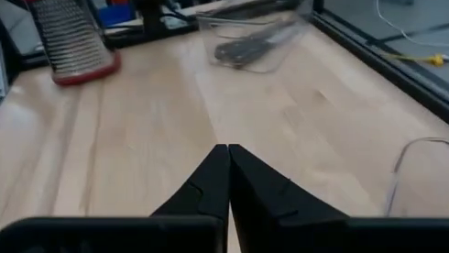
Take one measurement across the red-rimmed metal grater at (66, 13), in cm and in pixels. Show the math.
Physical size ≈ 11.7 cm
Opposite edges: (36, 25), (92, 4)
Apparent size = √((92 - 36)² + (25 - 4)²) = 60 px
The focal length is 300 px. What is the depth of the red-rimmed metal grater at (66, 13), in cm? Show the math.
Depth = focal length × physical size / apparent size = 300 × 11.7 / 60 = 58.5 cm
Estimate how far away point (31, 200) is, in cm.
40.7
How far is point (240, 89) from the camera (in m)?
0.535
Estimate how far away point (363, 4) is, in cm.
289.4
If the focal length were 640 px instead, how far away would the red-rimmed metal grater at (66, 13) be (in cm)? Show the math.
Depth = focal length × physical size / apparent size = 640 × 11.7 / 60 = 124.8 cm
